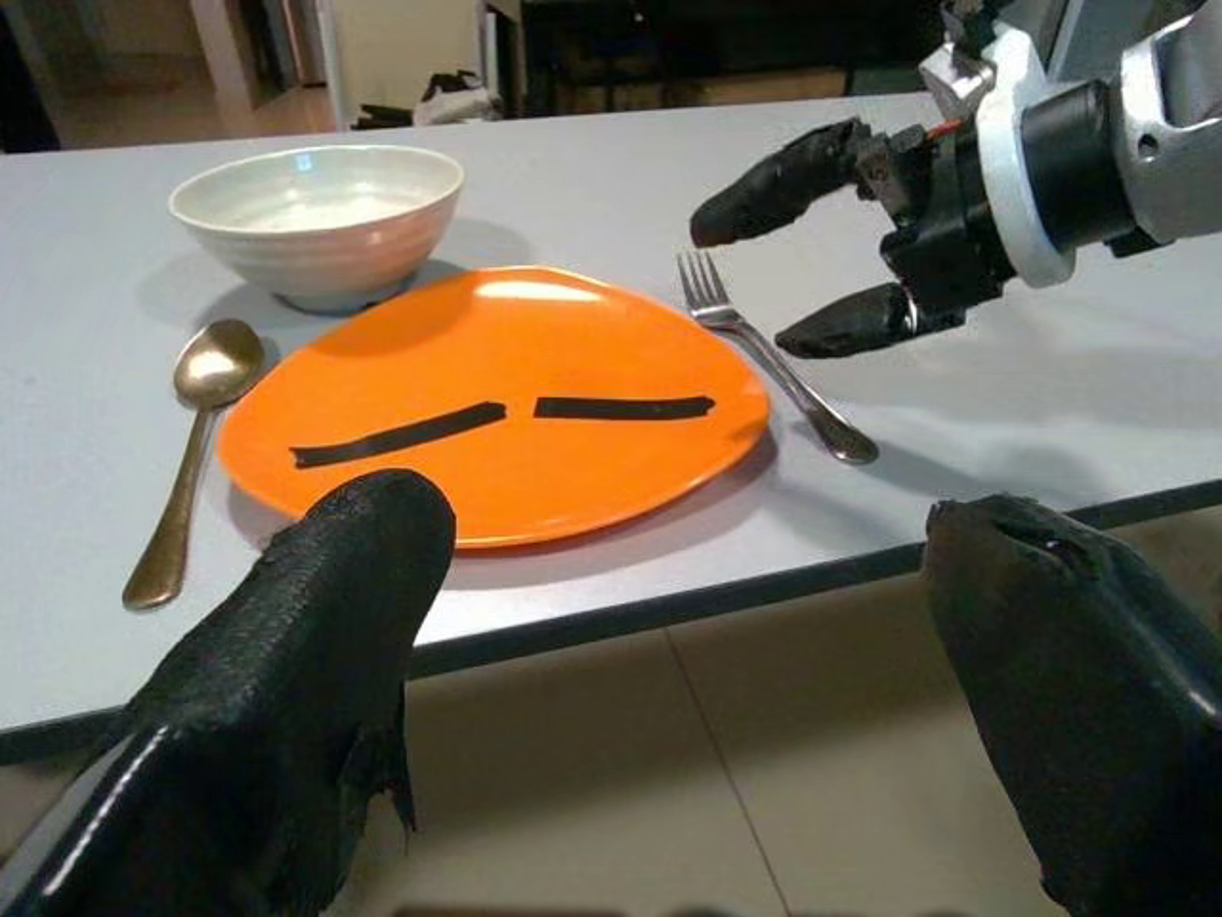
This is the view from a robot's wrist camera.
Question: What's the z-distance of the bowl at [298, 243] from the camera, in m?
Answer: around 0.367 m

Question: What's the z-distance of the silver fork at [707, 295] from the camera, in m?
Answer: around 0.439 m

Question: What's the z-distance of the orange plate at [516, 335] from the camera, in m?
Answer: around 0.404 m

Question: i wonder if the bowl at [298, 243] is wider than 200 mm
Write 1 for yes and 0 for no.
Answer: 0

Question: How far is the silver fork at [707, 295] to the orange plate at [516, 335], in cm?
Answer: around 11.2 cm

